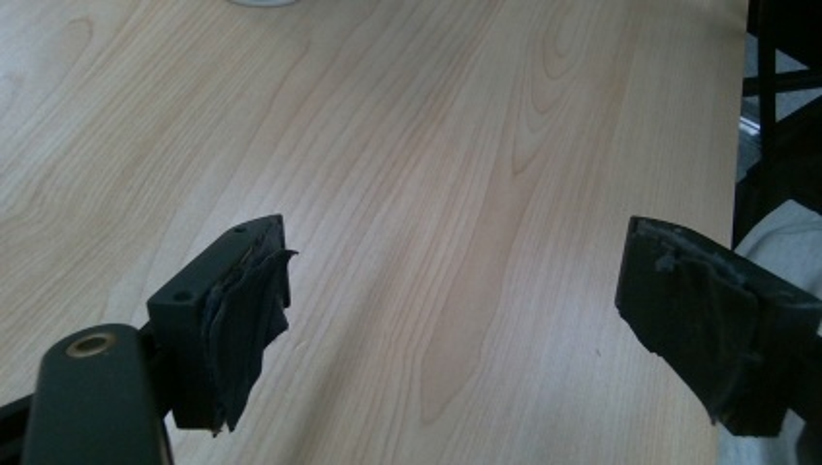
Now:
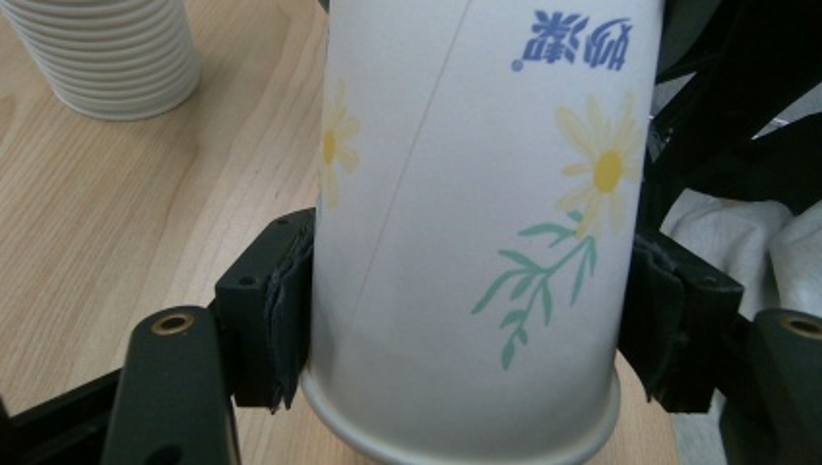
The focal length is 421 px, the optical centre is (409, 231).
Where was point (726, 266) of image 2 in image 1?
[812, 286]
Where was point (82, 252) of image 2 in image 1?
[194, 117]
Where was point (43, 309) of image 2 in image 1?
[156, 158]
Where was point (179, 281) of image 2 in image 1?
[273, 164]
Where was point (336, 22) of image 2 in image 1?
moved
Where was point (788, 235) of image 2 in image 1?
out of view
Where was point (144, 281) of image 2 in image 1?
[243, 156]
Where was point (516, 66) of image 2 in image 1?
out of view
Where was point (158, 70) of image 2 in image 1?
out of view
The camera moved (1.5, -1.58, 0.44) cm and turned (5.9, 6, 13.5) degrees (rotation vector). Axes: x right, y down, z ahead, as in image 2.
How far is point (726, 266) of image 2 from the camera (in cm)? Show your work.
Same point in image 1: (812, 286)
Lens distortion: small
Corrected for the turn = (812, 286) rotated by (-5.9, -6, -13.5) degrees = (744, 240)
Parallax in y = 240 − 266 = -26 px
Pixels from centre = 240 − 231 = 9 px
Depth = (focal length × move down − pixels from centre × move ahead) ÷ parallax = (421 × (-1.58) − 9 × 0.44) ÷ (-26) = (-665.18 − 3.96) ÷ (-26) = -669.14 ÷ (-26) = 25.7 cm
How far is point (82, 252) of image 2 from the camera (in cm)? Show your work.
Same point in image 1: (194, 117)
Lens distortion: small
Corrected for the turn = (194, 117) rotated by (-5.9, -6, -13.5) degrees = (123, 217)
Parallax in x = 123 − 82 = 41 px
Pixels from centre = 123 − 409 = -286 px
Depth = (focal length × move right − pixels from centre × move ahead) ÷ parallax = (421 × 1.5 − (-286) × 0.44) ÷ 41 = (631.5 − (-125.84)) ÷ 41 = 757.34 ÷ 41 = 18.5 cm
